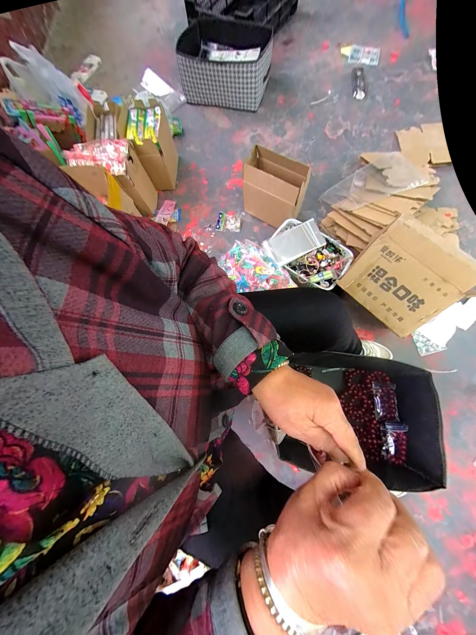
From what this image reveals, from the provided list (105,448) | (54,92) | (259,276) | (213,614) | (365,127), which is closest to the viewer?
(105,448)

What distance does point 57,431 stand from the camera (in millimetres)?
118

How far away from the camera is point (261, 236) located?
0.902 metres

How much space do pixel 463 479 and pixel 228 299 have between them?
1.000m

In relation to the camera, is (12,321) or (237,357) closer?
(12,321)

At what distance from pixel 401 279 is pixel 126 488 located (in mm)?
793

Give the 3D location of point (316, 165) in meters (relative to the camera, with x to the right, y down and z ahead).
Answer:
(0.367, -0.711, 0.965)

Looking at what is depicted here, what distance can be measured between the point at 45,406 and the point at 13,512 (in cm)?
5.0

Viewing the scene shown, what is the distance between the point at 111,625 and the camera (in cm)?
16.1

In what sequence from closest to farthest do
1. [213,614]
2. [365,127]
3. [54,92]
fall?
[213,614] < [365,127] < [54,92]

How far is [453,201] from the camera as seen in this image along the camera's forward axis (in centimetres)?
90.0

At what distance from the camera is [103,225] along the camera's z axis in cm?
15.0

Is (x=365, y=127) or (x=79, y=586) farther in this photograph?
(x=365, y=127)

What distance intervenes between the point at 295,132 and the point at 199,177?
20.41 inches

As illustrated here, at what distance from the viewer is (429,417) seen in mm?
594

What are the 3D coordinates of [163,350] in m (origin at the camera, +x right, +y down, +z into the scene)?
(-0.072, 0.031, 0.197)

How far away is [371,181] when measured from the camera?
0.851m

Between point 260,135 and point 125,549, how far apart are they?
4.609 feet

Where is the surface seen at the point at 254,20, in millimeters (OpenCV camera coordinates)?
(82, -1466, 1017)

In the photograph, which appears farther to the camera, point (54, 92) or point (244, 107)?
point (54, 92)

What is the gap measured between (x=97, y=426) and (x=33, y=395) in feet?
0.140

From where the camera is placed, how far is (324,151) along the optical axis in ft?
3.211

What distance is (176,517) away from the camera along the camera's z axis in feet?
0.673
